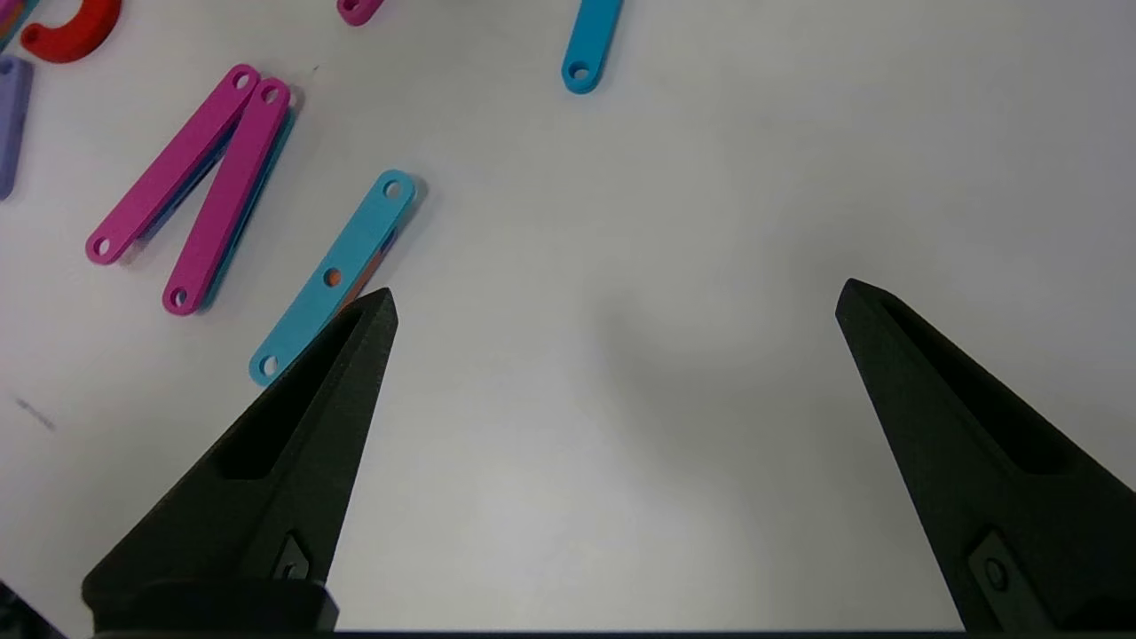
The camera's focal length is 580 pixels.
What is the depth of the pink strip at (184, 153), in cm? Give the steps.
Actual size: about 12.9 cm
Edge pixels: (93, 261), (255, 70)
Size in pixels = sqrt((255 - 93)^2 + (261 - 70)^2) = 250 px
Distance from the camera = focal length * actual size / size in pixels = 580 * 12.9 / 250 = 29.9 cm
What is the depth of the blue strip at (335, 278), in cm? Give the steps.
Actual size: about 11.8 cm
Edge pixels: (261, 385), (408, 176)
Size in pixels = sqrt((408 - 261)^2 + (385 - 176)^2) = 256 px
Distance from the camera = focal length * actual size / size in pixels = 580 * 11.8 / 256 = 26.7 cm
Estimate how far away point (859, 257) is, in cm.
24.2
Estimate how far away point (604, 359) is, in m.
0.251
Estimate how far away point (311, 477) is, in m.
0.085
